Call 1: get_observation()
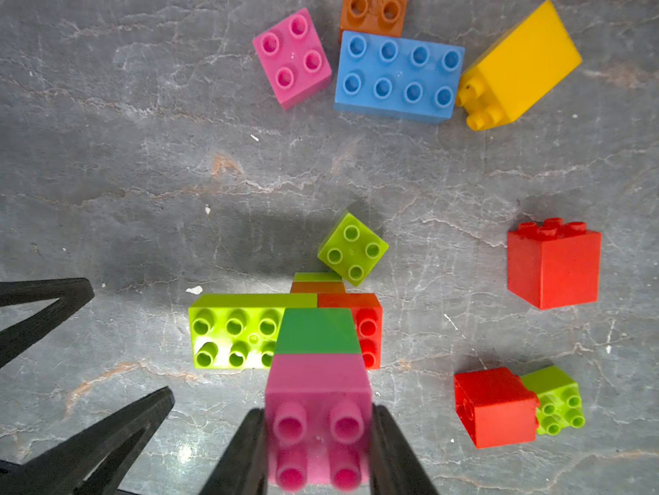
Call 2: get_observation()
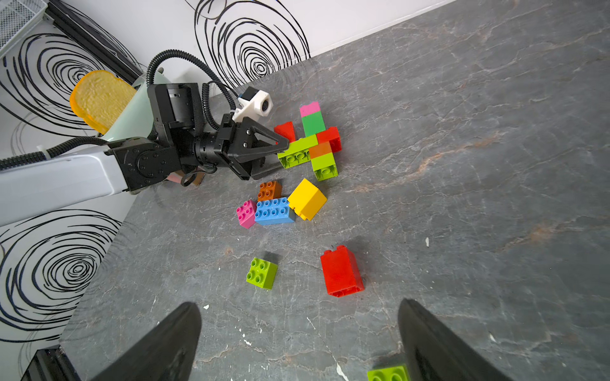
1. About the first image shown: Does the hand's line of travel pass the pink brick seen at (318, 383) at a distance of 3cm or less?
Yes.
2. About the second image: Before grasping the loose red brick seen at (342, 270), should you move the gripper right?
Yes.
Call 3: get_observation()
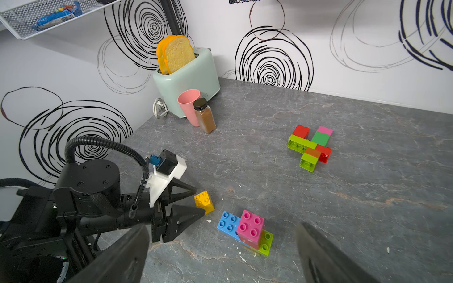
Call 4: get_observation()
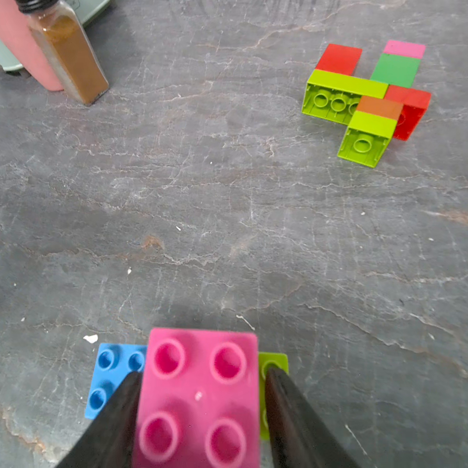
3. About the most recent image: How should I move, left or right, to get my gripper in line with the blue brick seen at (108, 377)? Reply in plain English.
The side of the gripper that the blue brick seen at (108, 377) is on is the left.
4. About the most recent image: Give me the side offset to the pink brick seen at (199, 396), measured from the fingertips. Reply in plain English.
Measured sideways from the fingers, the position of the pink brick seen at (199, 396) is 0.2cm to the left.
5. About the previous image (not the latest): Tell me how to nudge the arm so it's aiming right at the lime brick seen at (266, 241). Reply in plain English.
For a straight-on approach to the lime brick seen at (266, 241), shift the end effector 7.3cm to the right and 16.8cm down.
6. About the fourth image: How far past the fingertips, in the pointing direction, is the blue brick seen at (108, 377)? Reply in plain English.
Along where the gripper points, the separation between its tips and the blue brick seen at (108, 377) is 2.1cm.
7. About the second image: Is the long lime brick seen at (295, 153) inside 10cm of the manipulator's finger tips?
No.
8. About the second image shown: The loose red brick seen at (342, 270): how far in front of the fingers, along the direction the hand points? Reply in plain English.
Along where the gripper points, the separation between its tips and the loose red brick seen at (342, 270) is 10.1cm.
